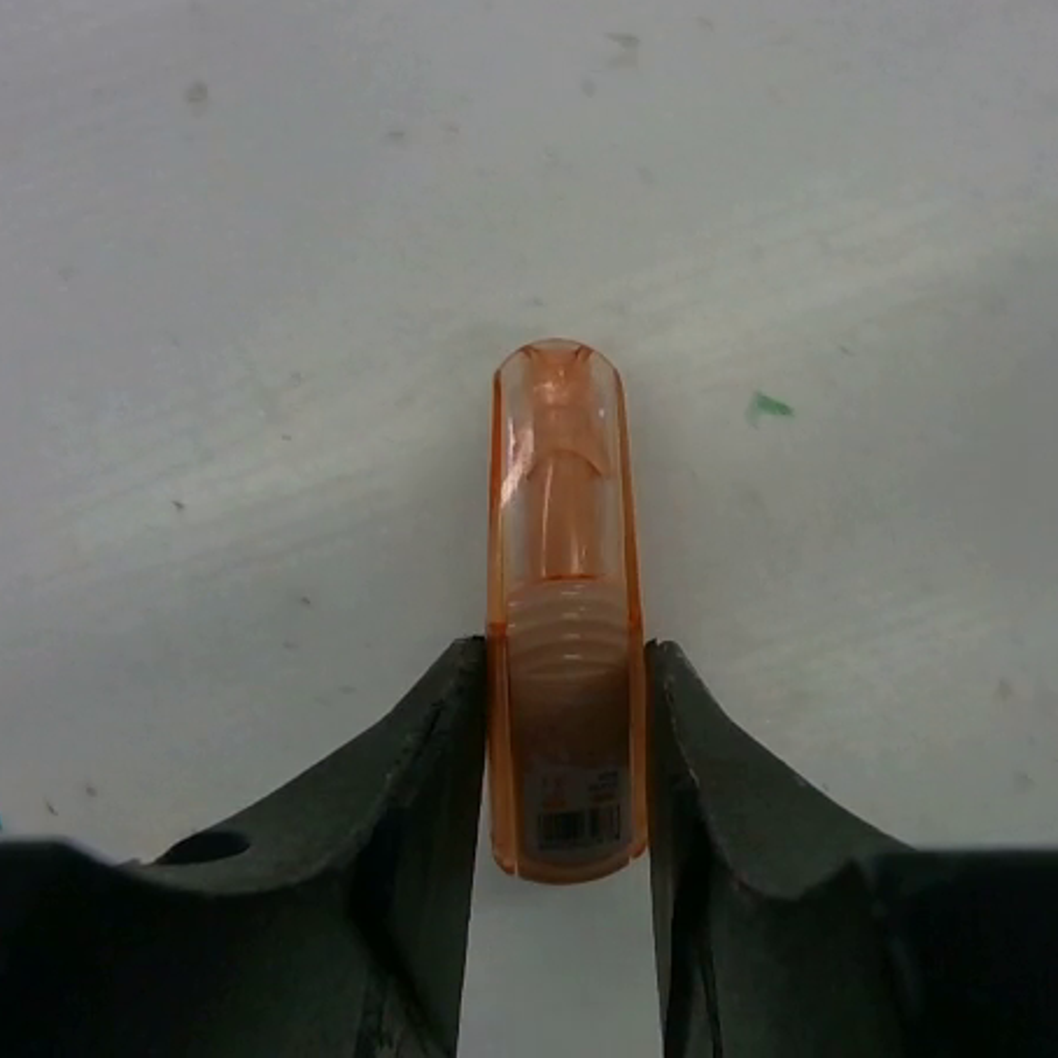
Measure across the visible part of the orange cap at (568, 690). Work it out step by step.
Real size ≈ 8.3 cm
Edges: (568, 341), (568, 884)
Size in the image = 884 − 341 = 543 px
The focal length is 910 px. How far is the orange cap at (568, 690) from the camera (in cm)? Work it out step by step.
Depth = focal length × real size / size in the image = 910 × 8.3 / 543 = 13.9 cm
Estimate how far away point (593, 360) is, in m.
0.142
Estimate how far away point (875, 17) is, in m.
0.159
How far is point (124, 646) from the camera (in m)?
0.162
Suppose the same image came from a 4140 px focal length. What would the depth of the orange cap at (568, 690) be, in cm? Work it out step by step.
Depth = focal length × real size / size in the image = 4140 × 8.3 / 543 = 63.3 cm
